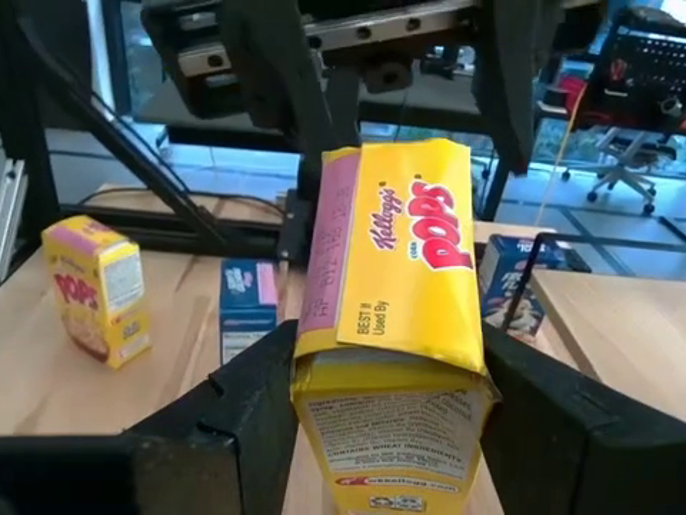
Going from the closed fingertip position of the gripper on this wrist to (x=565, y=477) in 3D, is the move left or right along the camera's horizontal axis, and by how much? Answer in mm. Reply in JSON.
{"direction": "right", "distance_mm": 21}

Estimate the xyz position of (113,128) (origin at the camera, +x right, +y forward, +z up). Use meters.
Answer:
(-0.264, 0.529, 0.149)

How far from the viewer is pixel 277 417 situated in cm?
8.0

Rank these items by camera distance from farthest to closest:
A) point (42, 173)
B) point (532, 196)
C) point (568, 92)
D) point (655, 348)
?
point (532, 196)
point (568, 92)
point (42, 173)
point (655, 348)

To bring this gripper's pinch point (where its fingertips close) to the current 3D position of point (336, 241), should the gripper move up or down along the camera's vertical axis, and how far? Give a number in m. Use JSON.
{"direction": "up", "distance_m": 0.022}

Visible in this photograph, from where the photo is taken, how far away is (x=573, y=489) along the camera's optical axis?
62 mm

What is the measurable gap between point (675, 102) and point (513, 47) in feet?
7.741

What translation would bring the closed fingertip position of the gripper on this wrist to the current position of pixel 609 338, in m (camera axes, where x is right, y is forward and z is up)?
(0.176, 0.212, -0.038)

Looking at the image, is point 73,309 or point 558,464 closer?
point 558,464

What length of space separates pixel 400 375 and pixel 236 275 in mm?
301

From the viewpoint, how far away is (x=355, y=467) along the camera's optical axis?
106mm

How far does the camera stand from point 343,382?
8.7 centimetres

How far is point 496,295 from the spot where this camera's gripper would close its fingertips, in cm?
41.2

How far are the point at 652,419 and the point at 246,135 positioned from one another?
0.913 m

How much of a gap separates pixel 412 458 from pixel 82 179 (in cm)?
282.0

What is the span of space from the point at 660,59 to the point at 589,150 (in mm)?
1560

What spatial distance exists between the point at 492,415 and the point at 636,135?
12.285ft

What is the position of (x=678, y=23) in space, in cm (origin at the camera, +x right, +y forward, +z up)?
(133.2, 182.5, 92.9)

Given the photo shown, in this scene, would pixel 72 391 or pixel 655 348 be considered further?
pixel 72 391

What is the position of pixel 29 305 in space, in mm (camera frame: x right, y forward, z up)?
(-334, 487, -51)

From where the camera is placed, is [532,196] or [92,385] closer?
[92,385]

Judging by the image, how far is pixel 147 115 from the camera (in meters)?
0.873

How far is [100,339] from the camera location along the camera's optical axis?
0.415 meters

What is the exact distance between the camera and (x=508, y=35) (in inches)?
6.09

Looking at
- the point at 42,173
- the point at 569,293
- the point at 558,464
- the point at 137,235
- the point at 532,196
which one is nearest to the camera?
the point at 558,464

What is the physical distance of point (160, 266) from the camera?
57.7 centimetres

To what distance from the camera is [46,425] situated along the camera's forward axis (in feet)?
1.221
